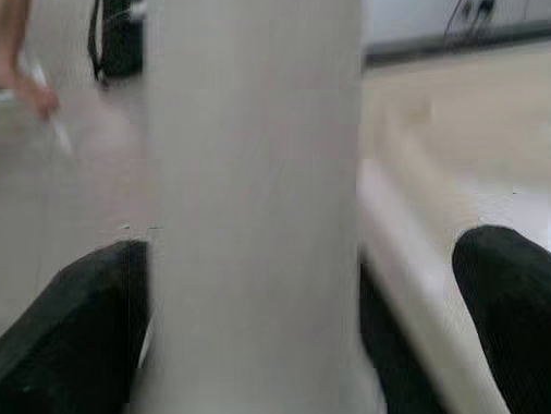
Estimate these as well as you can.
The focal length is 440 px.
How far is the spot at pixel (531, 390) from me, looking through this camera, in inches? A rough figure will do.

3 in

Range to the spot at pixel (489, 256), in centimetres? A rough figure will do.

8 cm

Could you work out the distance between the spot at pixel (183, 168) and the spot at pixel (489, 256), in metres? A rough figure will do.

0.06 m

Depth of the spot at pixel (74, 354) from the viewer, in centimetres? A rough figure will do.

6 cm

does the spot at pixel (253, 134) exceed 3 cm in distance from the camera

Yes

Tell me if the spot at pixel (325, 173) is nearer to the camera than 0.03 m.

No

